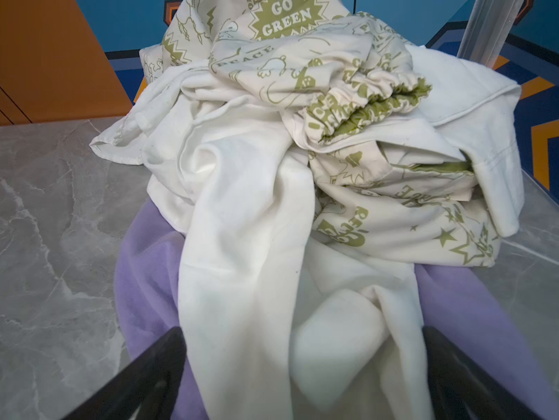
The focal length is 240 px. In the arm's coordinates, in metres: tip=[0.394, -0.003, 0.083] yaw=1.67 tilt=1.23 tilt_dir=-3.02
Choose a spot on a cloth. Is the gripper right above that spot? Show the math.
Cloth: pixel (462, 309)
Where the gripper would land: (306, 376)
Error right in the picture ≈ 0.094 m
Error up in the picture ≈ 0.024 m
Picture right, in the arm's axes = (cos(yaw), sin(yaw)) = (cos(1.67), sin(1.67)) = (-0.099, 0.995)
Picture up, in the arm's axes = (-sin(yaw), cos(yaw)) = (-0.995, -0.099)
Move = error right × picture right + error up × picture up = 0.094 × (-0.099, 0.995) + 0.024 × (-0.995, -0.099) = (-0.033, 0.091) m
New position = tip + move = (0.394, -0.003) + (-0.033, 0.091) = (0.361, 0.088) m
Length of the move = √((-0.033)² + 0.091²) = 0.097 m
Lined up (within 0.02 m)? 0.097 ≥ 0.02, so no
